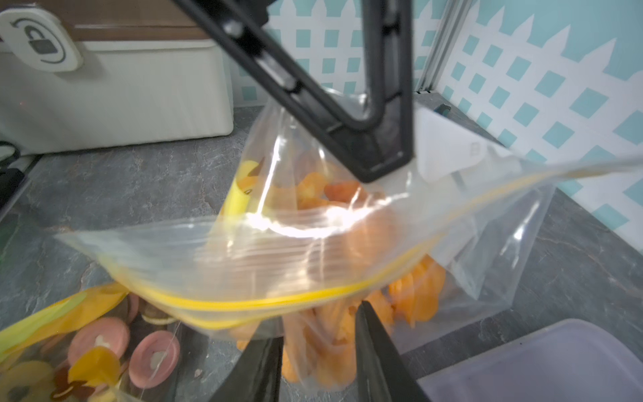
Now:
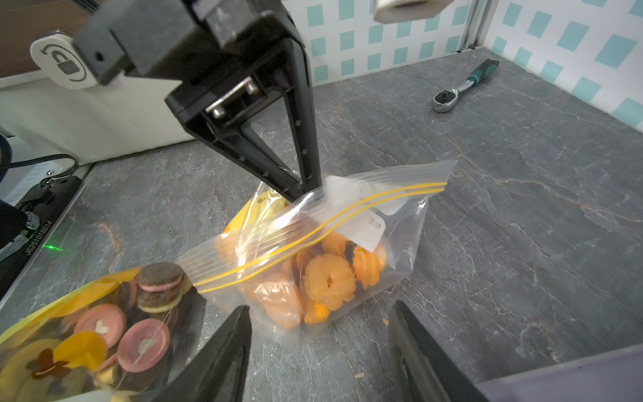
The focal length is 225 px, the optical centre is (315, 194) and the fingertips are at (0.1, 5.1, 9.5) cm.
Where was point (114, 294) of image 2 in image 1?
[119, 305]
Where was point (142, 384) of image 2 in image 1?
[152, 401]
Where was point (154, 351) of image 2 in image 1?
[166, 365]
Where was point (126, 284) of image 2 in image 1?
[130, 295]
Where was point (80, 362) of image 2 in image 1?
[100, 380]
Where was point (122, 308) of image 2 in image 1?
[125, 321]
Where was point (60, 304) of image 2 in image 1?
[59, 318]
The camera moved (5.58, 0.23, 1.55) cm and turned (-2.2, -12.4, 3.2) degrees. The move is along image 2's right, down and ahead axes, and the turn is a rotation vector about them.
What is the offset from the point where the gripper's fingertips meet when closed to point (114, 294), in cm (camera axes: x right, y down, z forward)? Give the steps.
In image 1: (119, 305)
Lens distortion: small
Corrected for the turn = (119, 305) rotated by (2.2, 12.4, -3.2) degrees = (199, 288)
Shift in x = 199 - 114 = 85 px
Pixels from centre = 199 - 315 = -116 px
Depth = (focal length · move right - pixels from centre · move ahead) / shift = (225 · 5.58 - (-116) · 1.55) / 85 = (1255.5 - (-179.8)) / 85 = 1435.3 / 85 = 16.9 cm
Right of the camera ≈ -15.2 cm
Down from the camera ≈ 7.0 cm
Offset = (right, down, depth) - fingertips = (-15.2, 7.0, 16.9) - (0.1, 5.1, 9.5) = (-15.3, 1.9, 7.4) cm
Between the fingers? no
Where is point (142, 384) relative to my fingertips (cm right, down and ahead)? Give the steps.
In image 1: (152, 401)
Lens distortion: small
Corrected for the turn = (152, 401) rotated by (2.2, 12.4, -3.2) degrees = (230, 370)
Shift in x = 230 - 142 = 88 px
Pixels from centre = 230 - 315 = -85 px
Depth = (focal length · move right - pixels from centre · move ahead) / shift = (225 · 5.58 - (-85) · 1.55) / 88 = (1255.5 - (-131.75)) / 88 = 1387.25 / 88 = 15.8 cm
Right of the camera ≈ -12.2 cm
Down from the camera ≈ 12.5 cm
Offset = (right, down, depth) - fingertips = (-12.2, 12.5, 15.8) - (0.1, 5.1, 9.5) = (-12.3, 7.4, 6.3) cm
Between the fingers? no
